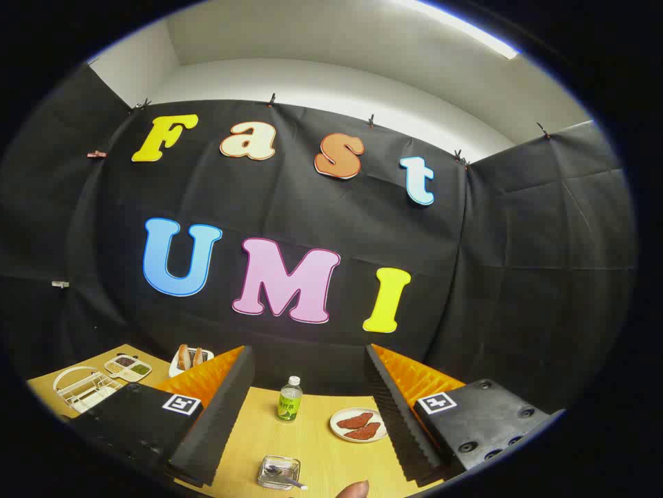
> Order point 260,294 and point 398,140 by distance to the camera: which is closest?
[A] point 398,140
[B] point 260,294
[B]
> Guess how far point 432,184 is from the lens.
[A] 0.973 m
[B] 1.593 m
[A]
> Guess how far point 360,126 is from the lens.
[A] 0.923 m
[B] 0.481 m
[A]
> Calculate the distance from point 360,126 to point 432,184.
[A] 0.462 m
[B] 0.802 m
[A]
> which of point 452,140 and point 248,223 does the camera see from farther away
[A] point 248,223
[B] point 452,140
[B]
> How far away does point 137,241 sit from the point where this was shot?
[A] 6.416 m
[B] 1.364 m
[C] 0.629 m
[D] 2.958 m
[C]
> So how far is point 260,294 from point 452,140?
[A] 1.460 m
[B] 0.820 m
[A]
